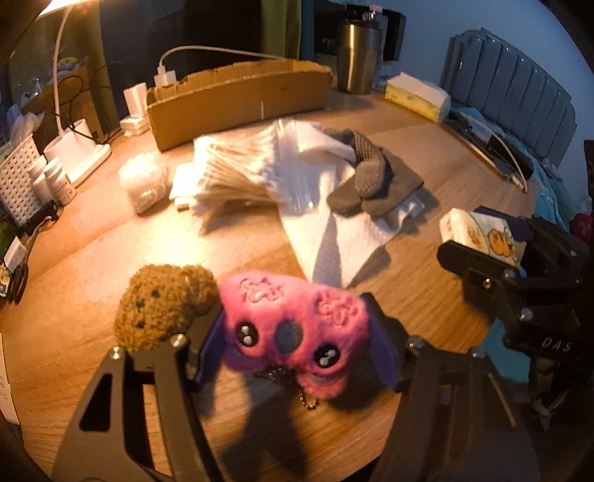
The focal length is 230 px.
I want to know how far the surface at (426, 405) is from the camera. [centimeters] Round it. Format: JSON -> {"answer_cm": 4}
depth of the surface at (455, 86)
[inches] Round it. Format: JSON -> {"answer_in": 48}
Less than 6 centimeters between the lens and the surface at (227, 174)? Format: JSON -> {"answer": false}
